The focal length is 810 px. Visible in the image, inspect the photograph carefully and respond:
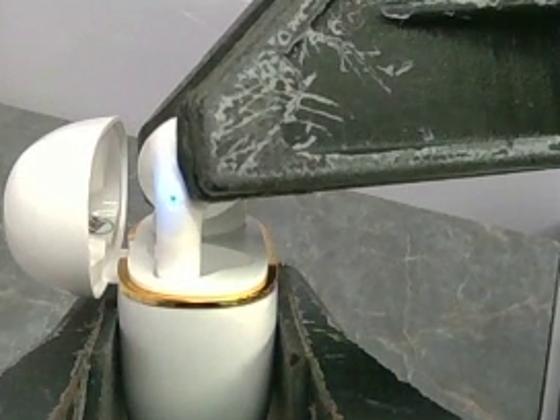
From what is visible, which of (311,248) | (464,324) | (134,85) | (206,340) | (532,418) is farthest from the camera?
(134,85)

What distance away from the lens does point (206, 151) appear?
0.10 m

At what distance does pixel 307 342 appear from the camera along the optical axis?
108mm

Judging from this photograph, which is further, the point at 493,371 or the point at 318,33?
the point at 493,371

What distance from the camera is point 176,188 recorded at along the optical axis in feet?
0.35

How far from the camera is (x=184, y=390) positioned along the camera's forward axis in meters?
0.10

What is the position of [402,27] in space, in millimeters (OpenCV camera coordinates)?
(17, -26, 116)

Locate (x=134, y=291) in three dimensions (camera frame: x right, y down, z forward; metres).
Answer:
(-0.019, 0.011, 0.106)

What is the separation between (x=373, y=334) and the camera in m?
0.62

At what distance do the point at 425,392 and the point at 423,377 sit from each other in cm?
1.4

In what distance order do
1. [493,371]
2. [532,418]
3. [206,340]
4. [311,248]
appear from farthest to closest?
[311,248] → [493,371] → [532,418] → [206,340]

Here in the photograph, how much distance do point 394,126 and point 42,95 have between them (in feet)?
3.05

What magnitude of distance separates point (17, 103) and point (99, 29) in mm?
166

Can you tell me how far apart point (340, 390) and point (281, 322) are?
0.03 m

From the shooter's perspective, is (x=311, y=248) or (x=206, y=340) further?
(x=311, y=248)

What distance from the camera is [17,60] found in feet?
3.20

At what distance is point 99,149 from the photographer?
11.6 centimetres

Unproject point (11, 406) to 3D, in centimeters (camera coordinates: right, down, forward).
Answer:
(-2.9, 2.1, 8.5)

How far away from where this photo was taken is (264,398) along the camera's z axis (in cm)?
11.3

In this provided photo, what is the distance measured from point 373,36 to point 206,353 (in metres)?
0.05

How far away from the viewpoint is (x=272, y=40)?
10.6 centimetres

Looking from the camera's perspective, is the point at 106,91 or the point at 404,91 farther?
the point at 106,91
